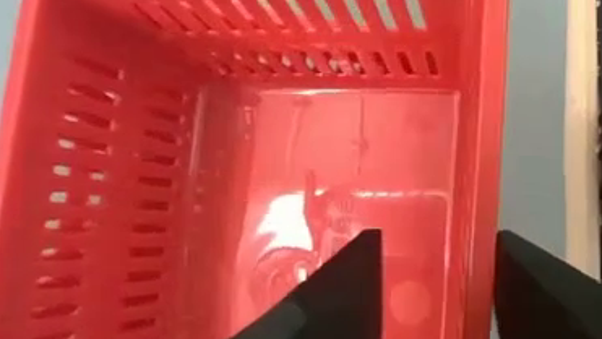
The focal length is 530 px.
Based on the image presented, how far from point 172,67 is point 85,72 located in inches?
1.07

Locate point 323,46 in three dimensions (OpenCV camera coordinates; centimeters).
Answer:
(0.6, -3.3, 14.2)

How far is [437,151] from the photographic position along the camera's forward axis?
153 mm

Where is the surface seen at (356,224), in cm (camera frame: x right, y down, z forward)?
(1.7, 1.7, 15.9)

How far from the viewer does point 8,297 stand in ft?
0.44

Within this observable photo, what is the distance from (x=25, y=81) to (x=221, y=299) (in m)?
0.08

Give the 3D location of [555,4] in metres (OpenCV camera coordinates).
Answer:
(0.119, -0.078, 0.229)

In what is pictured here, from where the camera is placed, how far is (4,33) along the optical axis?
200mm

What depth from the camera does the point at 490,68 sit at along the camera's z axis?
0.09 m

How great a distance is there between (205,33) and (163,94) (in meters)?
0.03

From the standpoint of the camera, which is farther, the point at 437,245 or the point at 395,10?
the point at 437,245

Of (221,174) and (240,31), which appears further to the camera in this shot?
(221,174)

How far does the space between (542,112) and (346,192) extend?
0.394ft

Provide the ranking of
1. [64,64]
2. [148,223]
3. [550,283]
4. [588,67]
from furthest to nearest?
[588,67] > [148,223] > [64,64] > [550,283]

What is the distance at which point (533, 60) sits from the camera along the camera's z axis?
226mm

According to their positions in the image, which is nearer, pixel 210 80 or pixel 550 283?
pixel 550 283

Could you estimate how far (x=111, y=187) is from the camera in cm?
15.4

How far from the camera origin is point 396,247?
151mm

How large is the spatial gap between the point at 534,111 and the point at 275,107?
0.12m

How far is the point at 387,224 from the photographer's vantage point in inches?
6.04

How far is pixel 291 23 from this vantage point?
134 mm

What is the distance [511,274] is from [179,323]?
116 millimetres

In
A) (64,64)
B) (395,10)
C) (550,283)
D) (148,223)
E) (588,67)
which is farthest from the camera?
(588,67)
